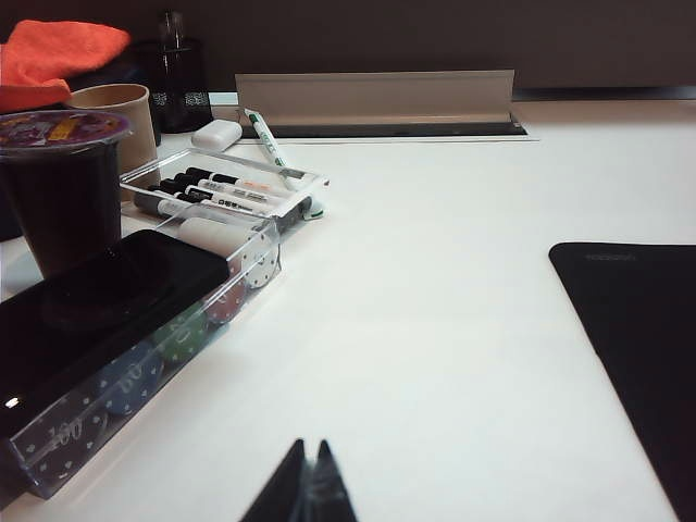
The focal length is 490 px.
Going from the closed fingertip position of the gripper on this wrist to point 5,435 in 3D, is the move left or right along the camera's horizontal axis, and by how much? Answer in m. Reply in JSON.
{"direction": "left", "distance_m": 0.133}

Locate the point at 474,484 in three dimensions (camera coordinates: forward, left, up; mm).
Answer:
(230, -54, -103)

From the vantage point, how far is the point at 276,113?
2.148 feet

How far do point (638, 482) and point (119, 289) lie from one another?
0.891 feet

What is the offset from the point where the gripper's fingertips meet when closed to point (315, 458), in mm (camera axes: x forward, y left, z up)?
(147, 11, -58)

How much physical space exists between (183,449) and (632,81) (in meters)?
0.72

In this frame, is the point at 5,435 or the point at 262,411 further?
the point at 262,411

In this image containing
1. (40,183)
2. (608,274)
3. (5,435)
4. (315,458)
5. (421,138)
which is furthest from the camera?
(421,138)

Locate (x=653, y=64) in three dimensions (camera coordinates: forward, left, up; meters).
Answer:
(0.667, -0.398, 0.266)

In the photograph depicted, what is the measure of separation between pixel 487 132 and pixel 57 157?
0.47 m

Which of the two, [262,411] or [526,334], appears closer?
[262,411]

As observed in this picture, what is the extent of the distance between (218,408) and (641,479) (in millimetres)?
213

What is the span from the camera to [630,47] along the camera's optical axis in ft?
2.15

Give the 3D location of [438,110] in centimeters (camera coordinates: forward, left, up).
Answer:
(66.2, -10.9, 20.4)

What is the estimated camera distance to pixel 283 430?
0.26 metres

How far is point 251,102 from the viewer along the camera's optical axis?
0.65 m

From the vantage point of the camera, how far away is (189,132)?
25.05 inches

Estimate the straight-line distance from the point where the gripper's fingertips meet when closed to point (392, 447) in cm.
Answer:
16.4

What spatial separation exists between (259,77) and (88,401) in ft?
1.64

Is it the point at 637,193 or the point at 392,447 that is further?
the point at 637,193

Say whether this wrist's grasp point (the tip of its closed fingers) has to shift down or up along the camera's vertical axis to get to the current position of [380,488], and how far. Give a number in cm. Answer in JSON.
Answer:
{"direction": "down", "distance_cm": 6.7}

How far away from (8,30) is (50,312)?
59.6 centimetres

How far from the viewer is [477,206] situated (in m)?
0.45

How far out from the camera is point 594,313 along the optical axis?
32.2 centimetres

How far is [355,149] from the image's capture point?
57.2cm

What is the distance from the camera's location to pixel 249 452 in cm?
24.7

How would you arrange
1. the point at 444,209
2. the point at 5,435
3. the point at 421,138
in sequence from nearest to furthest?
1. the point at 5,435
2. the point at 444,209
3. the point at 421,138
